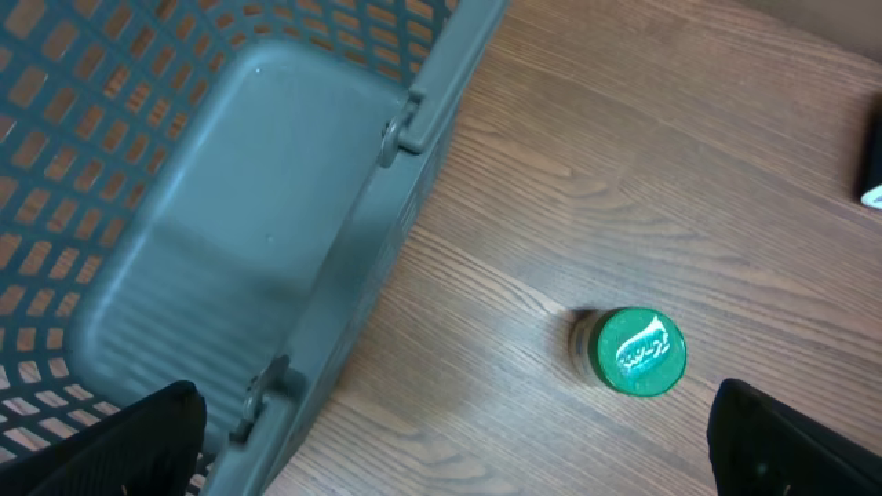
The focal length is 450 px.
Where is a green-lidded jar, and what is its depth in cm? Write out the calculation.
Position in the image: (626, 339)
Opposite edges: (629, 307), (629, 393)
Span in the image = 393 - 307 = 86 px
True span ~ 6.1 cm
Depth = focal length * true span / span in the image = 450 * 6.1 / 86 = 31.9 cm
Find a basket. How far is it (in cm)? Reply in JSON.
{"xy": [225, 128], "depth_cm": 44.3}
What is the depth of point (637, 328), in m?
0.33
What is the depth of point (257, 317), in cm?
41.0
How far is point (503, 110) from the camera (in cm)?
45.2
